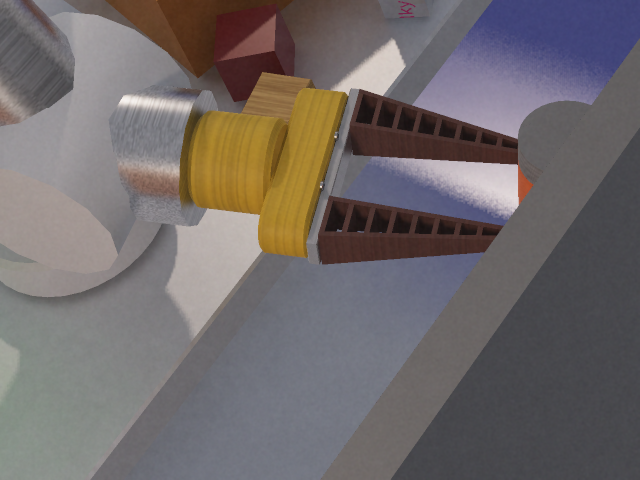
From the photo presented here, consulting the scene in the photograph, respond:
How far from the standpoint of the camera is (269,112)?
1.12 metres

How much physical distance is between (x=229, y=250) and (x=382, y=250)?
194mm

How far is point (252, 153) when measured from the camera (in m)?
0.95

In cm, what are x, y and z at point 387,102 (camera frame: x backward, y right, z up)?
(-98.0, 3.6, 7.2)

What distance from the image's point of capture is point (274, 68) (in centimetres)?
115.1

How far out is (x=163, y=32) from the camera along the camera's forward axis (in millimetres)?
1189

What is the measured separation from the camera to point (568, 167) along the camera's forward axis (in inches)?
24.16

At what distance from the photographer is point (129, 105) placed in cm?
96.0

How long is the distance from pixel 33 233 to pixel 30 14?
0.12m

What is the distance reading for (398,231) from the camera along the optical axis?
0.95 m

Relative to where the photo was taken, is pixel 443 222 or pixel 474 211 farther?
pixel 474 211

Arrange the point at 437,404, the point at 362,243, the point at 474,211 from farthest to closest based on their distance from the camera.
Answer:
the point at 474,211 > the point at 362,243 > the point at 437,404

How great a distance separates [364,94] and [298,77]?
0.15 metres

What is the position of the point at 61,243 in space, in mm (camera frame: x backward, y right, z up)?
(-982, -137, -2)

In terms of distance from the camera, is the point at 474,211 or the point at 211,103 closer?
the point at 211,103

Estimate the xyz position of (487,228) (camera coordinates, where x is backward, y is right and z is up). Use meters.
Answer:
(-0.930, 0.084, 0.006)

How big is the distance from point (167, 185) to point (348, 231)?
9.7 centimetres

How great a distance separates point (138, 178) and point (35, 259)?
94 mm

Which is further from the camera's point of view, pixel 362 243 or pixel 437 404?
pixel 362 243

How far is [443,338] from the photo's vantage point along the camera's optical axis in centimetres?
58.9

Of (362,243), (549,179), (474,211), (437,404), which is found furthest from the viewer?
(474,211)

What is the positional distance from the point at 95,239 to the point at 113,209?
0.84 inches

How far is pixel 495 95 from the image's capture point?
6.587 feet
